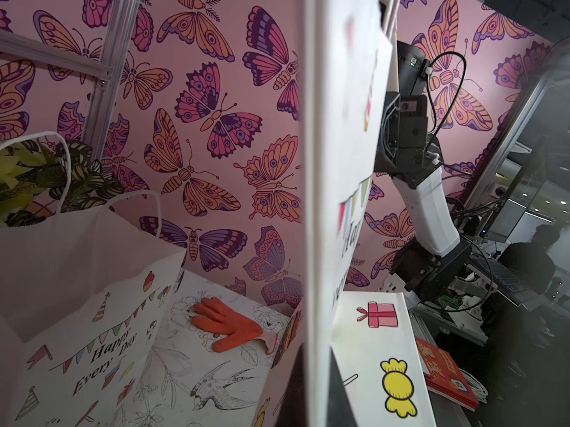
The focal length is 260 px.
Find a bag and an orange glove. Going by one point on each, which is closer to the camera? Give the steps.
Bag: at (65, 286), depth ≈ 36.1 cm
Orange glove: at (221, 320), depth ≈ 63.8 cm
Depths: 36.1 < 63.8
Closer: bag
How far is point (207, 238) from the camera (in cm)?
77.4
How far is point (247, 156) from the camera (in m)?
0.715
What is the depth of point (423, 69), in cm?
30.2
